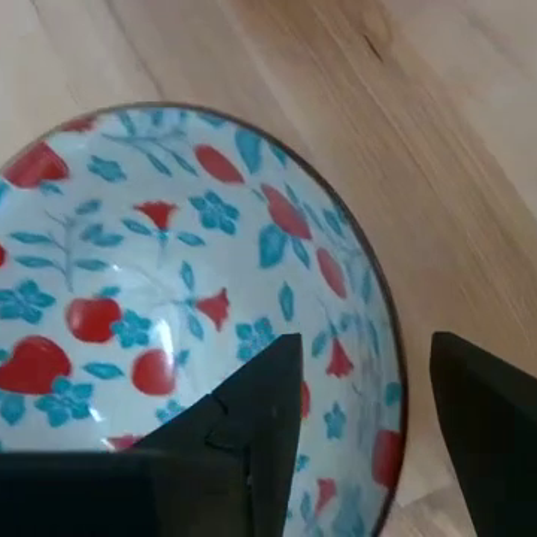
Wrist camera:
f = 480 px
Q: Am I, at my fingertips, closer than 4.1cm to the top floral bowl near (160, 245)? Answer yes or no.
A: No.
